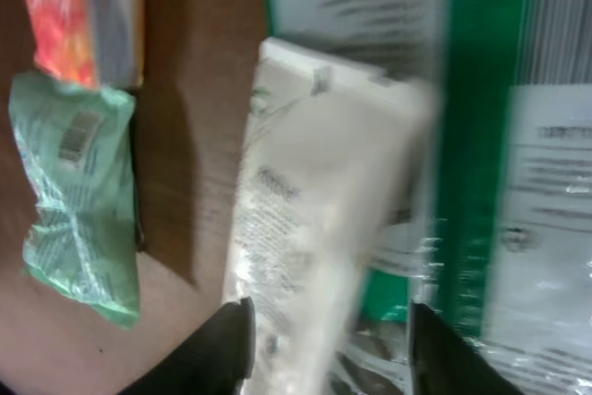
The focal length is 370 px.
Measured only along the gripper's pointing direction, how far away from the fingertips is the pale green packet? -> 94 millimetres.
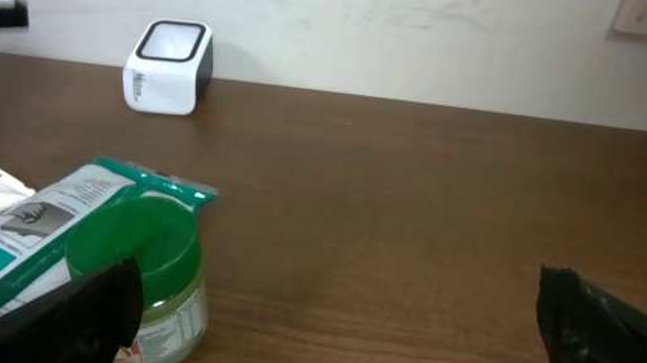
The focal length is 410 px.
Measured only along the gripper's pointing direction, how far away from the fingertips is the pale green plastic packet? -> 153 millimetres.
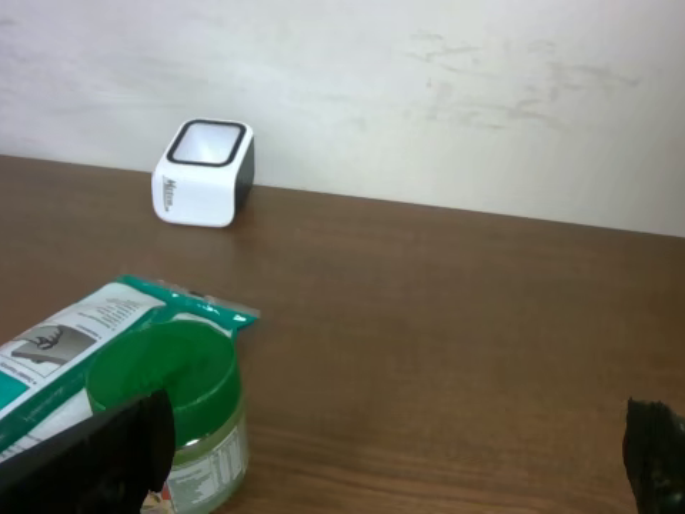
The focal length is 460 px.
Measured only along the gripper's pointing direction, how far away from the fingertips is the pale green plastic packet? -> 139 millimetres.
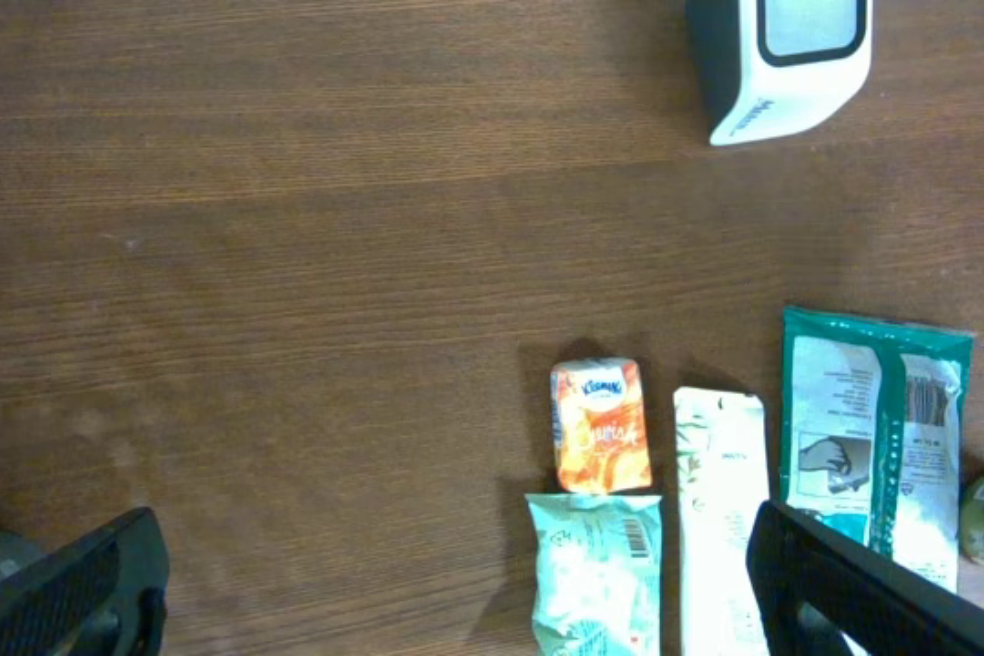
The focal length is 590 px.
Measured only along the gripper's pointing direction, how far away from the fingertips is the barcode seen at (x=926, y=394)? -> 264 millimetres.
